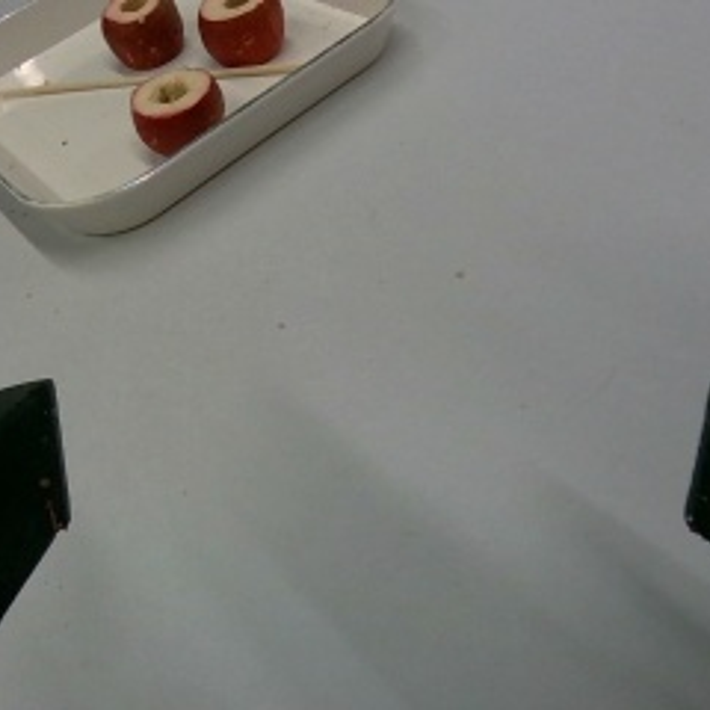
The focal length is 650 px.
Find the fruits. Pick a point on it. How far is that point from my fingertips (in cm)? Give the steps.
Where the fingertips would meet: at (366, 392), depth ≈ 11.2 cm
Fruits: at (178, 110), depth ≈ 19.4 cm
Forward = object depth − fingertip depth = 19.4 − 11.2 = 8.2 cm
Right of the fingertips ≈ -5.0 cm
Down from the fingertips ≈ -8.0 cm
Distance = √(forward² + right² + down²) = √(8.2² + (-5.0)² + (-8.0)²) = 12.5 cm
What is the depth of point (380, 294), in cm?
16.3
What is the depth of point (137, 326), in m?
0.173
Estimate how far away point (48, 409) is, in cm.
8.6
